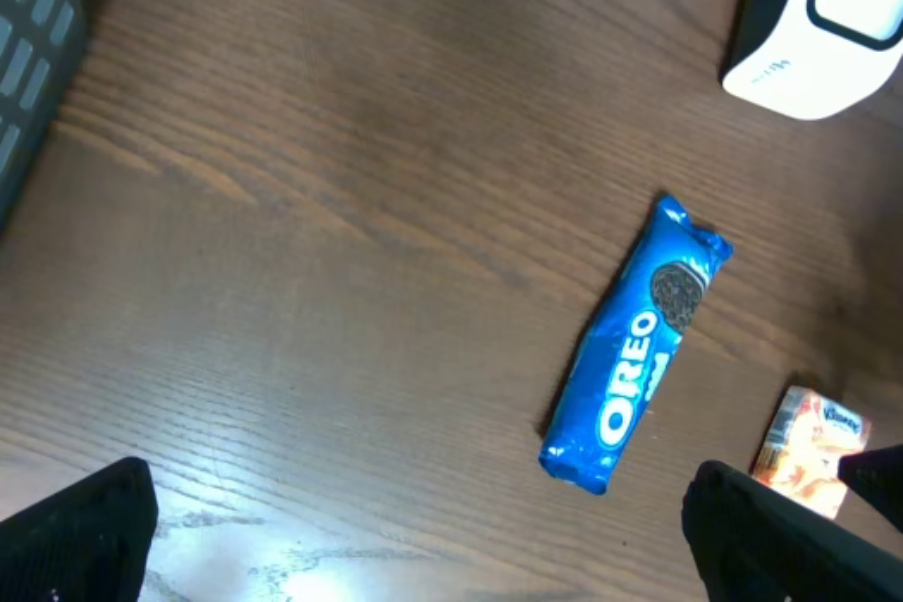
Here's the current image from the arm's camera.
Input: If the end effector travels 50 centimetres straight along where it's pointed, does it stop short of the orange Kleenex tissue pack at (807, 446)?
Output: no
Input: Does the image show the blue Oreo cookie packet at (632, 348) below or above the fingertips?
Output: above
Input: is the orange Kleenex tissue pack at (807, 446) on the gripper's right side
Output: yes
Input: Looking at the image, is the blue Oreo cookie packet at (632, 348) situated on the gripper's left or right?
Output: right
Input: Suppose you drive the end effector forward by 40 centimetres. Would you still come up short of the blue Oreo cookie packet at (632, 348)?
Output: no
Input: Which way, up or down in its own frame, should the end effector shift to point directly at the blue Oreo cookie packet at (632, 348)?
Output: down
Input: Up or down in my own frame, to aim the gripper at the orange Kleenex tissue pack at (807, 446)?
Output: down
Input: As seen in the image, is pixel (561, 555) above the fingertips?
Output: no
